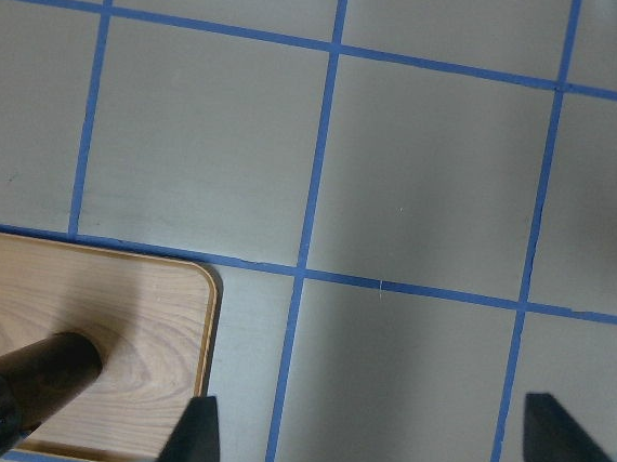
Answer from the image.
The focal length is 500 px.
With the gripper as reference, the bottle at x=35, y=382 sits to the left.
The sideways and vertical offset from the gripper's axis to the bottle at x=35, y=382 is 257 millimeters to the left and 98 millimeters down.
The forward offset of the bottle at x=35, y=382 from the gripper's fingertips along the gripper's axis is 246 millimeters.
